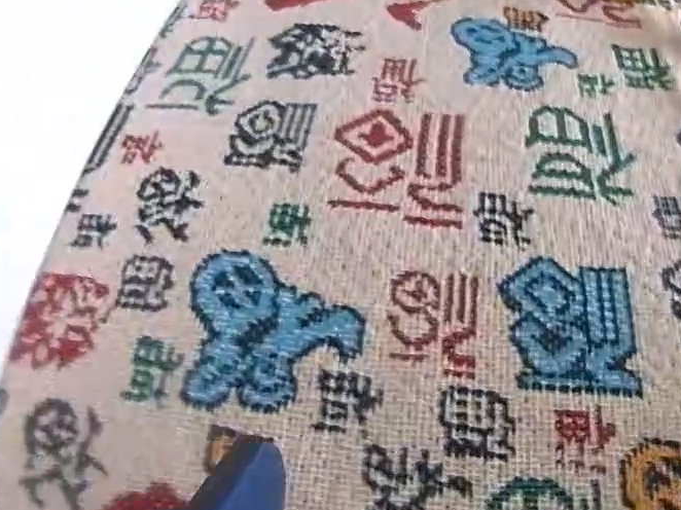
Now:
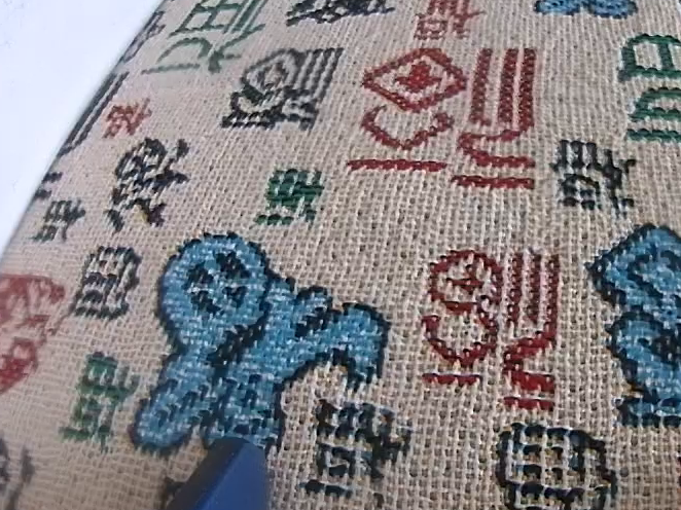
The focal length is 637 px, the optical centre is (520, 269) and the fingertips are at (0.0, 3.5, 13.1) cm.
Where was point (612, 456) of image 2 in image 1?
[512, 407]
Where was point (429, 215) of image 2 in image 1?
[389, 244]
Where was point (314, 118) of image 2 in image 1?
[299, 163]
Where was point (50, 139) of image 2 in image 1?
[74, 161]
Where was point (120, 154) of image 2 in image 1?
[140, 179]
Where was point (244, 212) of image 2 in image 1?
[252, 235]
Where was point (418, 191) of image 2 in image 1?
[380, 226]
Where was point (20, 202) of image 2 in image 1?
[55, 212]
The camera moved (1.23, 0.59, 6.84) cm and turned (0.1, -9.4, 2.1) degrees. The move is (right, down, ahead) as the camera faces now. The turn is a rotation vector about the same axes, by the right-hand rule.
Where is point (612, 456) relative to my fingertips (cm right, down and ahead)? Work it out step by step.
Same point in image 1: (512, 407)
Lens distortion: small
Without the rotation = (512, 407) rotated by (-0.1, 9.4, -2.1) degrees = (622, 408)
Parallax in y = 408 - 456 = -48 px
Pixels from centre = 408 - 269 = 139 px
Depth = (focal length * move down - pixels from centre * move ahead) / parallax = (637 * 0.59 - 139 * 6.84) / (-48) = (375.83 - 950.76) / (-48) = -574.93 / (-48) = 12.0 cm
Right of the camera ≈ 1.8 cm
Down from the camera ≈ 3.7 cm
From the fingertips = (right, down, depth) - fingertips = (1.8, 3.7, 12.0) - (0.0, 3.5, 13.1) = (1.8, 0.2, -1.1) cm
Between the fingers? yes
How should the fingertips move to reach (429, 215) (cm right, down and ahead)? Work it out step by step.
Same point in image 1: (389, 244)
Lens distortion: small
Without the rotation = (389, 244) rotated by (-0.1, 9.4, -2.1) degrees = (494, 248)
Parallax in x = 494 - 429 = 65 px
Pixels from centre = 494 - 520 = -26 px
Depth = (focal length * move right - pixels from centre * move ahead) / parallax = (637 * 1.23 - (-26) * 6.84) / 65 = (783.51 - (-177.84)) / 65 = 961.35 / 65 = 14.8 cm
Right of the camera = (x - centre x) * depth / focal length = (429 - 520) * 14.8 / 637 = -2.1 cm
Down from the camera = (y - centre y) * depth / focal length = (215 - 269) * 14.8 / 637 = -1.3 cm
From the fingertips = (right, down, depth) - fingertips = (-2.1, -1.3, 14.8) - (0.0, 3.5, 13.1) = (-2.1, -4.8, 1.7) cm
Between the fingers? no
